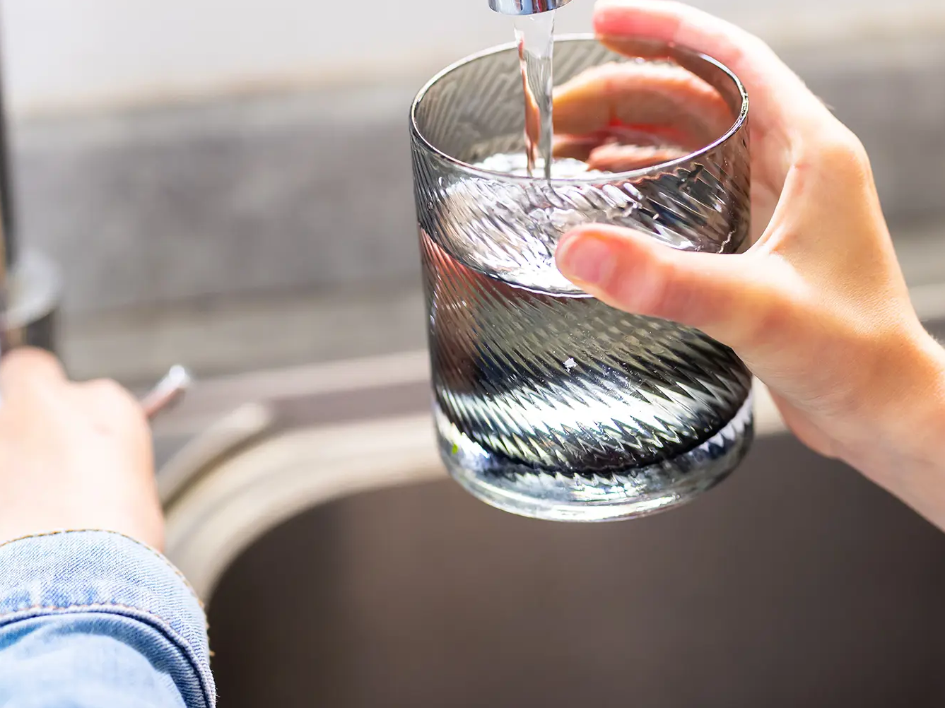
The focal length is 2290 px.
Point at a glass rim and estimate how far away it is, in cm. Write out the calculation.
Position in the image: (587, 177)
Edge pixels: (408, 121), (745, 117)
Size in the image = sqrt((745 - 408)**2 + (121 - 117)**2) = 337 px
Physical size ~ 7.7 cm
Depth = focal length * physical size / size in the image = 2290 * 7.7 / 337 = 52.3 cm
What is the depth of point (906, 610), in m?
0.739
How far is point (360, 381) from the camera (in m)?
0.724
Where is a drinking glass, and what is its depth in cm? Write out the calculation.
Position in the image: (540, 329)
Edge pixels: (574, 35), (582, 518)
Size in the image = sqrt((582 - 574)**2 + (518 - 35)**2) = 483 px
Physical size ~ 11.4 cm
Depth = focal length * physical size / size in the image = 2290 * 11.4 / 483 = 54.0 cm
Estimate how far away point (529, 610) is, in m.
0.712
